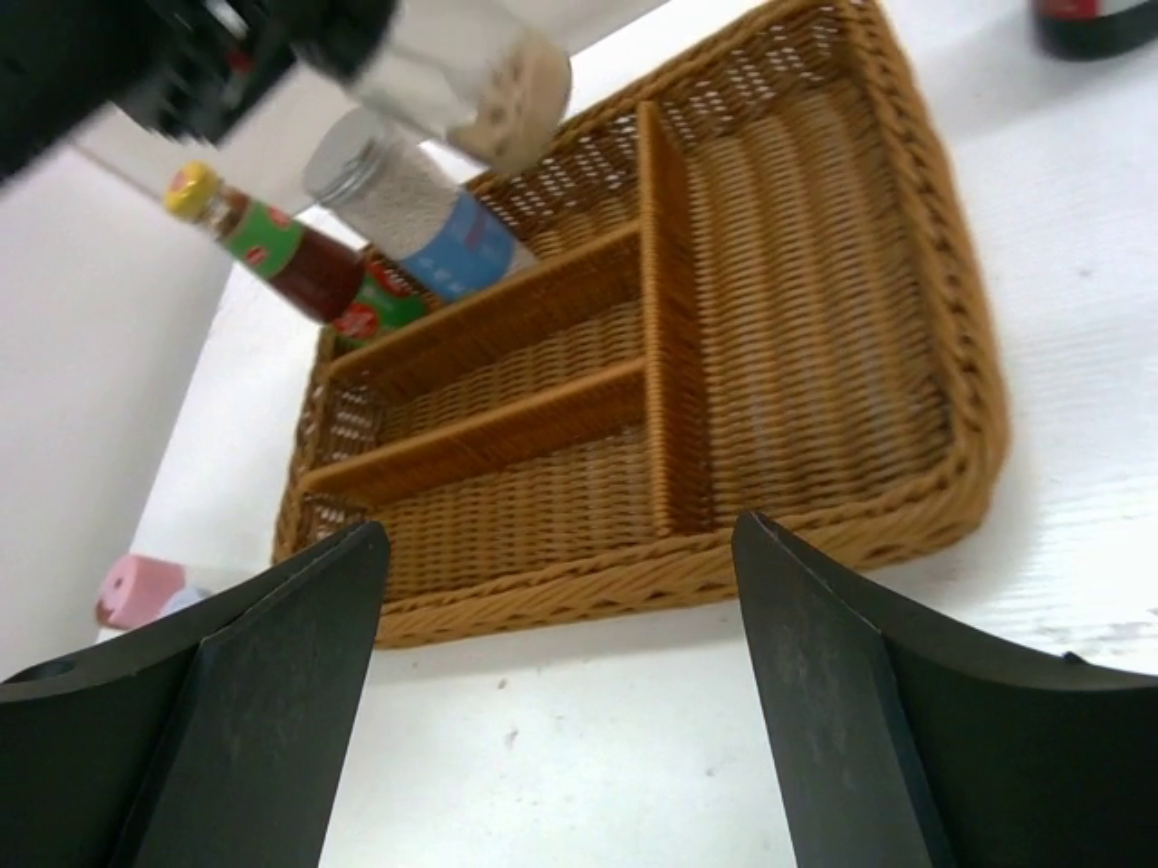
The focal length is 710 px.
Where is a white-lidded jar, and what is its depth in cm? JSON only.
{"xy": [368, 170], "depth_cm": 36.3}
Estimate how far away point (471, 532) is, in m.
0.424
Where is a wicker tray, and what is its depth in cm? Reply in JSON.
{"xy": [746, 326], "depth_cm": 35.8}
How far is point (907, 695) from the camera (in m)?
0.070
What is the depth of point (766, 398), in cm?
33.6
